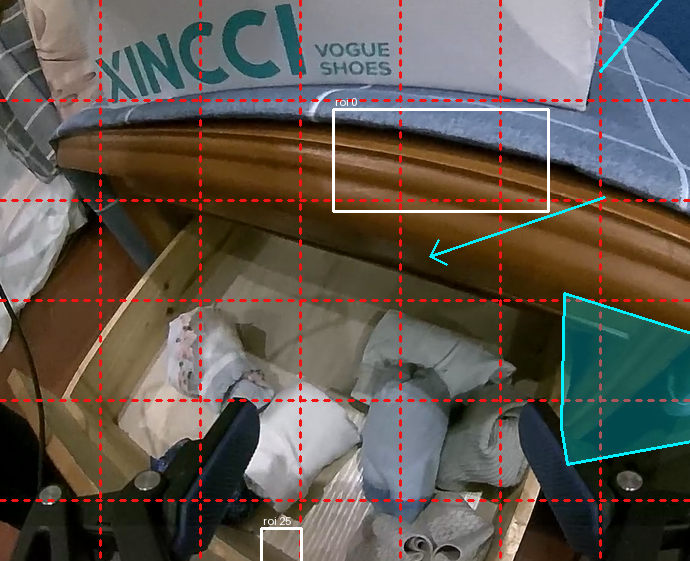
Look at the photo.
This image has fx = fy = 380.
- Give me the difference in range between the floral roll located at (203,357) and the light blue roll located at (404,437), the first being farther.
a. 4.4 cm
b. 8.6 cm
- b.
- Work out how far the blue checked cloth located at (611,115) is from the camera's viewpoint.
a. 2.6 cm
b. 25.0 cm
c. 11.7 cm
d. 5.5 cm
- c.
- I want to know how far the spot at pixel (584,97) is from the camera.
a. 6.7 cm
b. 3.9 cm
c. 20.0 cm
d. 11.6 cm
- d.
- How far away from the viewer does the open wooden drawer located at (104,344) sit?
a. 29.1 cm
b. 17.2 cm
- a.
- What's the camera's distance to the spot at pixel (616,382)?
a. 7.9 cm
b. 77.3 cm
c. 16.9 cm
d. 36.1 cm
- c.
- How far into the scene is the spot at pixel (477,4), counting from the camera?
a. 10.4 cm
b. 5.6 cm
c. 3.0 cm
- a.
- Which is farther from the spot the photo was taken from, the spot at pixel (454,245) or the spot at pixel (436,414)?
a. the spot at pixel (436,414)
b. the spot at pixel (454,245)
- a.
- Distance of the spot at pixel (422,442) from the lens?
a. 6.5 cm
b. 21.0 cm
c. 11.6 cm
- b.
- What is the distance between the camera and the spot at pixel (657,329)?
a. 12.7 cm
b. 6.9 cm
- a.
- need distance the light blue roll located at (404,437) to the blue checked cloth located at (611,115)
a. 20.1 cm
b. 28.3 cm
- a.
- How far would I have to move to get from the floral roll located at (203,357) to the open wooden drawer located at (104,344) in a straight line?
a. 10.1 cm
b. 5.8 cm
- a.
